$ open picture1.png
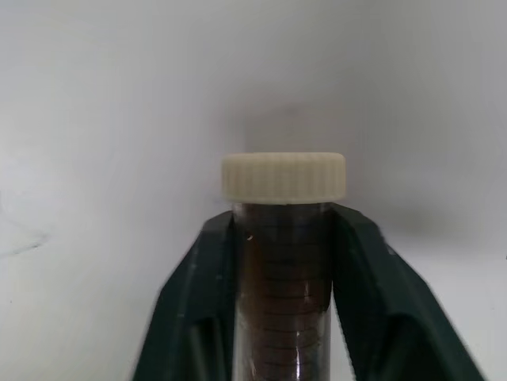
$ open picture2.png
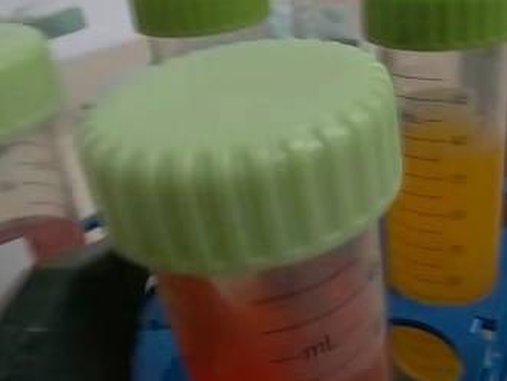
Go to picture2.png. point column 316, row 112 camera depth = 6 cm
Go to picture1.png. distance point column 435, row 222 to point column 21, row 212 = 15 cm
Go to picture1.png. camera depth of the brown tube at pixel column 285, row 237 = 8 cm
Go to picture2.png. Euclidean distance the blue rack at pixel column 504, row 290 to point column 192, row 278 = 10 cm
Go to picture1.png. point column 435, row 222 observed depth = 10 cm
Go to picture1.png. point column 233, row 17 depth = 10 cm
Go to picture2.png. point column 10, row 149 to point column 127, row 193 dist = 5 cm
